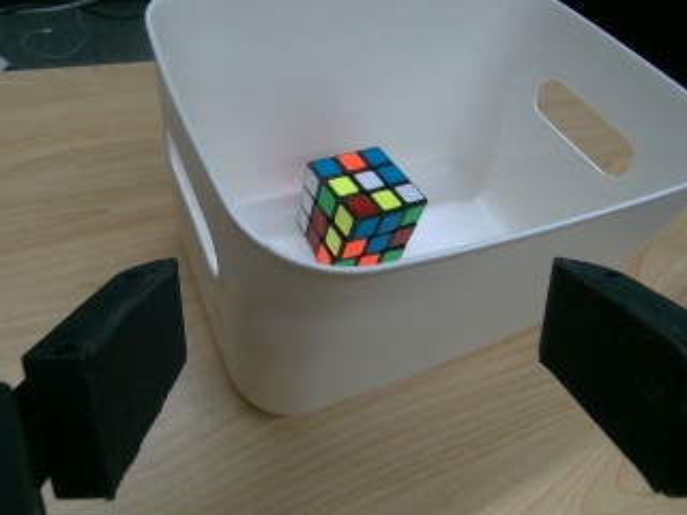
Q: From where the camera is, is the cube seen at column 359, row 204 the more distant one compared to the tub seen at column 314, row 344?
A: Yes
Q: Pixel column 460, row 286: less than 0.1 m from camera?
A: No
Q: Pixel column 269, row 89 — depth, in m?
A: 0.277 m
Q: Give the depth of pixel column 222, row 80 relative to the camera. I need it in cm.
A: 25.6 cm
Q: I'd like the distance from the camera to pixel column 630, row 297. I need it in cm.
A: 8.1 cm
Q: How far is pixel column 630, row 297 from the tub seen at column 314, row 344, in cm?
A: 11.3 cm
